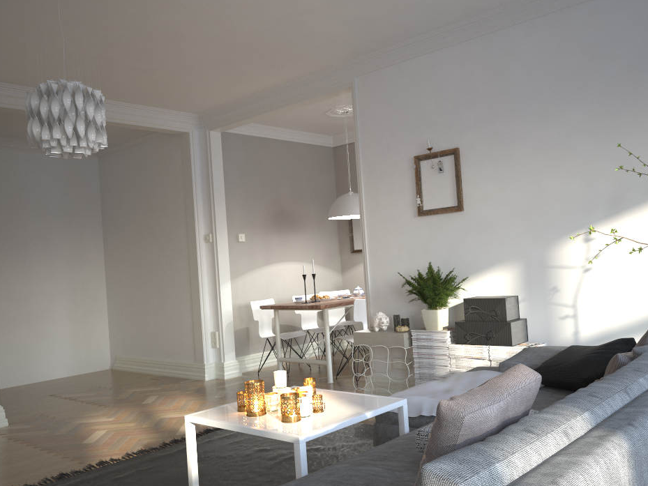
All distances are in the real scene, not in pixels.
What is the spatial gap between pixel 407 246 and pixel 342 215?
176cm

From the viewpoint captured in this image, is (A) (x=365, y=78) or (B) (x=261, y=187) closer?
(A) (x=365, y=78)

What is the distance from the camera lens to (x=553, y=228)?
13.4 ft

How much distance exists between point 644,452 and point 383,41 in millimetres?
3878

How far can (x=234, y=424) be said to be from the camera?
2.49 m

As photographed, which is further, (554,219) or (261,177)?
(261,177)

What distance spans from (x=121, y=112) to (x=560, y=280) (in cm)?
426

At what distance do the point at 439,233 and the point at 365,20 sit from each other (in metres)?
1.63

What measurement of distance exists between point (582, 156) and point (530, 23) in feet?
3.24

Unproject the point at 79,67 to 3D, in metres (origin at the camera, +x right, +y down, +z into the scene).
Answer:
(-1.91, -1.37, 4.90)

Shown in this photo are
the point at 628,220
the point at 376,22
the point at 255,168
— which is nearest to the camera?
the point at 628,220

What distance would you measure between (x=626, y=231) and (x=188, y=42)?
3.24 m

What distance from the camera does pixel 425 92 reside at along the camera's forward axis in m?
4.73

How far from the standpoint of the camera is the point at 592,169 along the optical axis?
153 inches

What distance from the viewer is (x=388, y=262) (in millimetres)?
5001

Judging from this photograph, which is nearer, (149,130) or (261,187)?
(149,130)

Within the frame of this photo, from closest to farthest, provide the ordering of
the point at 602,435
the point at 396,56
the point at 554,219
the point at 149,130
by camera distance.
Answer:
the point at 602,435, the point at 554,219, the point at 396,56, the point at 149,130

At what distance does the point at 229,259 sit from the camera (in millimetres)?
6820

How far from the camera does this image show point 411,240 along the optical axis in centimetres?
485

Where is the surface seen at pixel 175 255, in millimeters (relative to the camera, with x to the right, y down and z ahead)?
(-1627, 138, 6811)

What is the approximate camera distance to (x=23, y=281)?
7135 millimetres

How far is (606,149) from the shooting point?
384cm

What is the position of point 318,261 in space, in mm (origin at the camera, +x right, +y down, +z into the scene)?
(-70, 231, 7867)
